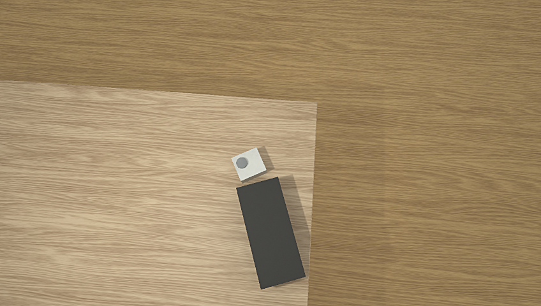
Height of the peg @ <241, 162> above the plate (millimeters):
7
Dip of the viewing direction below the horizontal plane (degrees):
77
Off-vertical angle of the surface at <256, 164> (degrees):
90
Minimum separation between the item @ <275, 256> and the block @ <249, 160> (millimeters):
17
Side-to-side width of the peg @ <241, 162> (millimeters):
26
